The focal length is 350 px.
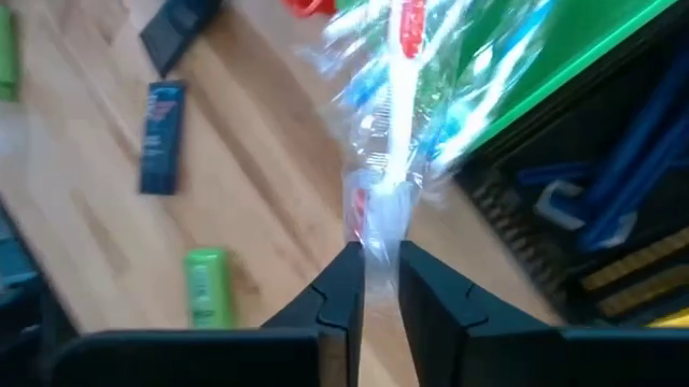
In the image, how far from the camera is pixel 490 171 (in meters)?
0.21

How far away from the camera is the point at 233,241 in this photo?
0.31 metres

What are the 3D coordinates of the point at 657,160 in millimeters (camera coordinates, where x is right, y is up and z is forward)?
(156, 17, 177)

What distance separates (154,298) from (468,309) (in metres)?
0.38

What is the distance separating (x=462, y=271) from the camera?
237 millimetres

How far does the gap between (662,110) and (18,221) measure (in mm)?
625

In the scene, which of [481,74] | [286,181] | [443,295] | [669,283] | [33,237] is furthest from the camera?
[33,237]

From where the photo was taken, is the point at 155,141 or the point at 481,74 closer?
the point at 481,74

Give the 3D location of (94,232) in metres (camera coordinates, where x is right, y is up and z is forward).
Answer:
(-0.281, -0.042, 0.377)

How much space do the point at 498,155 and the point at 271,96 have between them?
17.3 cm

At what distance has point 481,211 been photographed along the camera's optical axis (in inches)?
8.71

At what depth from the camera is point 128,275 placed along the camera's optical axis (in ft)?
1.20

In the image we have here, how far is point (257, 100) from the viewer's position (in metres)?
0.28

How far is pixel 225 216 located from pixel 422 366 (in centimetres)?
26.0

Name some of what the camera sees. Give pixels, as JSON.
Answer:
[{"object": "clear-wrapped toothbrush", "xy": [401, 118]}]

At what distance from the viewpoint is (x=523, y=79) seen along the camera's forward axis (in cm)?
16.3

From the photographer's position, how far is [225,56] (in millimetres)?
285

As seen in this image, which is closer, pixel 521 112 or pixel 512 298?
pixel 521 112
